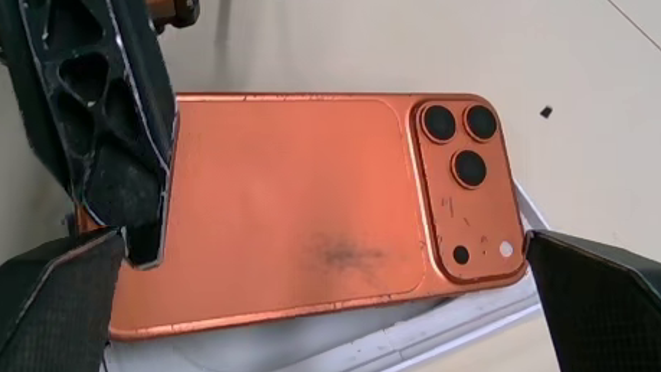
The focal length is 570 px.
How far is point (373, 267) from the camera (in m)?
0.194
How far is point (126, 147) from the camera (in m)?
0.103
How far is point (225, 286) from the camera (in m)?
0.176
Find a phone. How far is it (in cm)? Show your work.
Pixel: (318, 202)
Edge pixels: (291, 94), (321, 312)
Apparent size = √((321 - 291)² + (312 - 94)²) = 220 px
Real size ≈ 7.6 cm
Depth = focal length × real size / apparent size = 570 × 7.6 / 220 = 19.7 cm
